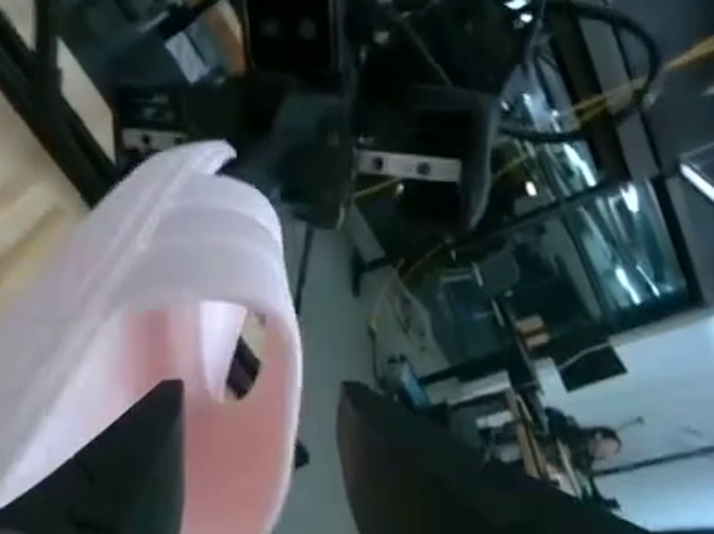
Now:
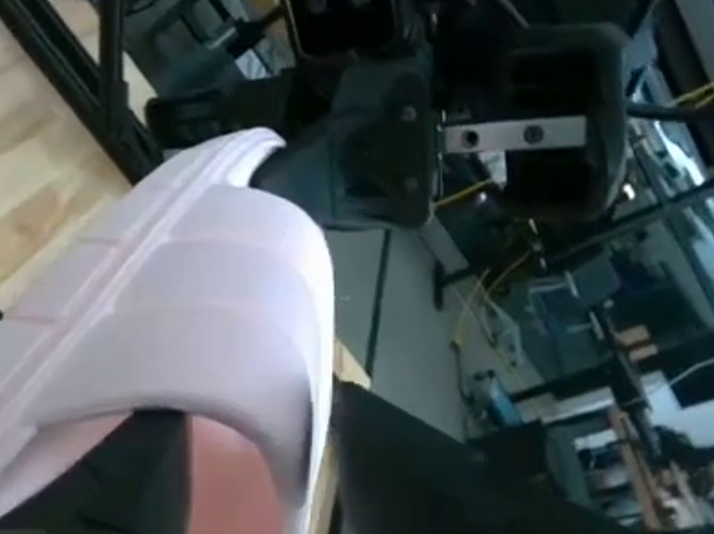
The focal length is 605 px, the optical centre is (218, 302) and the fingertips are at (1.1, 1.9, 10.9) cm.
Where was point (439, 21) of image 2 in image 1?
[366, 58]
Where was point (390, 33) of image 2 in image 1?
[326, 64]
